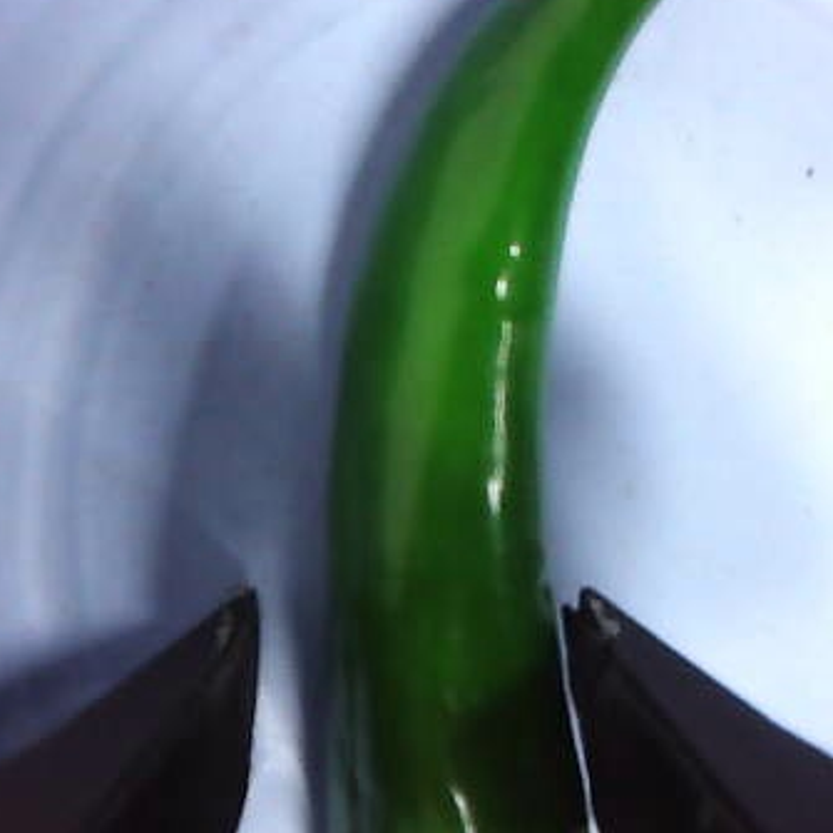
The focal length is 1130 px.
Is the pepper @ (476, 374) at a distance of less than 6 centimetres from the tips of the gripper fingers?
yes
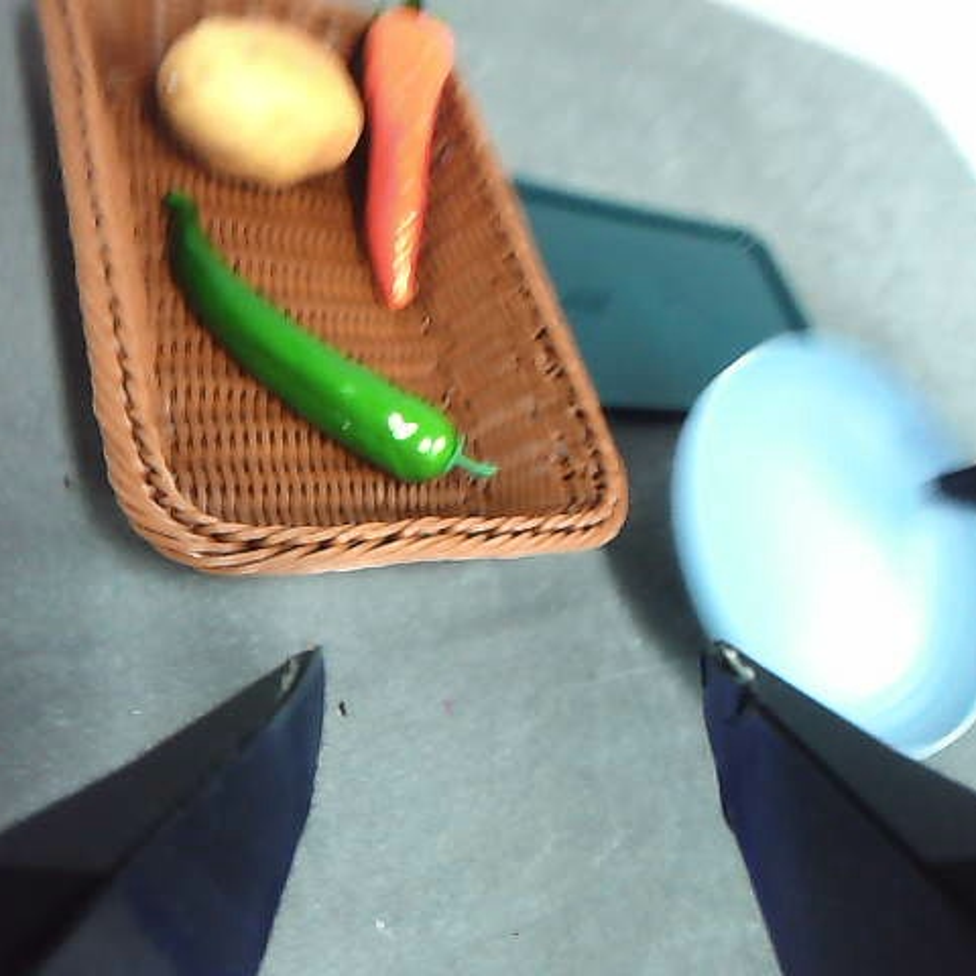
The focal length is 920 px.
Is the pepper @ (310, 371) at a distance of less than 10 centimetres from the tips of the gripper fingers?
no
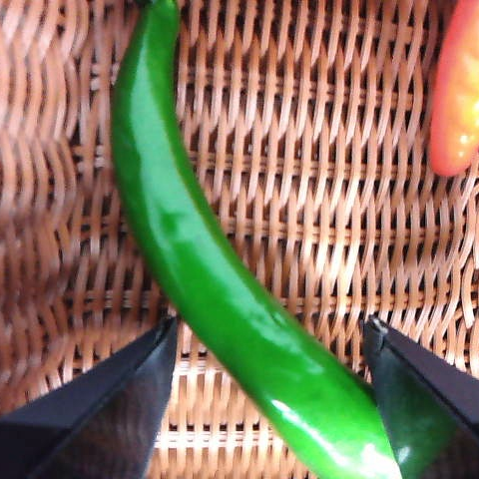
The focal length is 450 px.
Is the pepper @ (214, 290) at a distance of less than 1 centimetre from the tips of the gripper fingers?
no
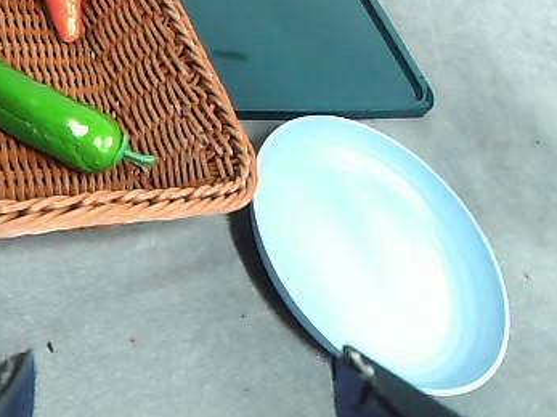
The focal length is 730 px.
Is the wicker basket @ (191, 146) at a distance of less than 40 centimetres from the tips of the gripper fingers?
yes
